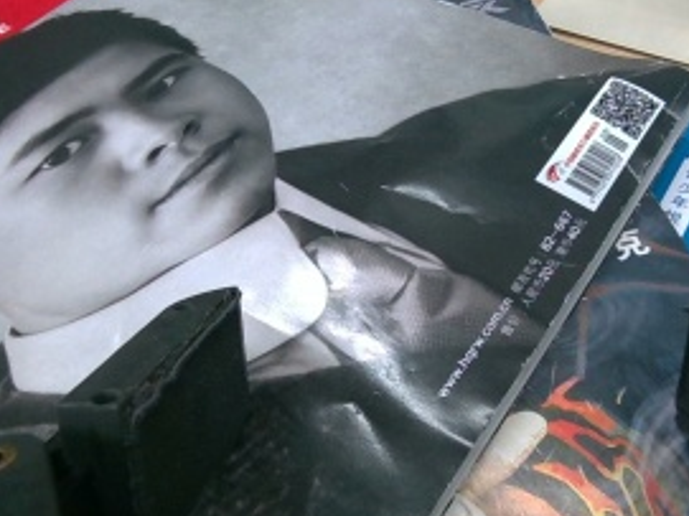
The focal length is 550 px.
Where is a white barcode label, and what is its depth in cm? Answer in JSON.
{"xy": [588, 161], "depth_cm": 11.9}
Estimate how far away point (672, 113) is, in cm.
12.6
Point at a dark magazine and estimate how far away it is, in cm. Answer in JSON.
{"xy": [207, 138], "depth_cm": 13.9}
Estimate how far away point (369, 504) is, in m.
0.088
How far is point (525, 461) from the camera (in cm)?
9.5
